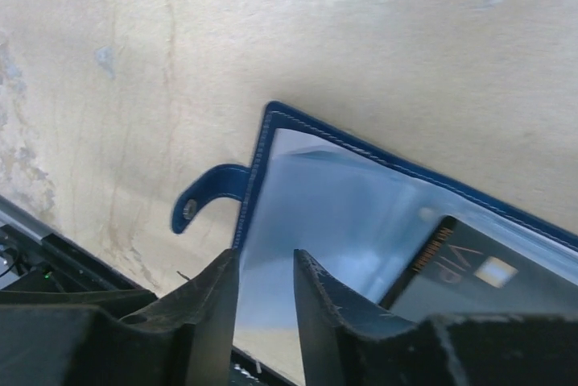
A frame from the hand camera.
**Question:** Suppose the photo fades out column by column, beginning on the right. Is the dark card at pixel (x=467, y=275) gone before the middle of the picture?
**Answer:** Yes.

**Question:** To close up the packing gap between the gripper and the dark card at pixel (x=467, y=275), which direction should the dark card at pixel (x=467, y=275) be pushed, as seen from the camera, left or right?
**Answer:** Left.

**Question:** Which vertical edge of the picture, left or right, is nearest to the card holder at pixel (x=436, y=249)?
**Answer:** Right.

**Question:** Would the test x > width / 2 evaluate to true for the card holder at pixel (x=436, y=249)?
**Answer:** Yes.

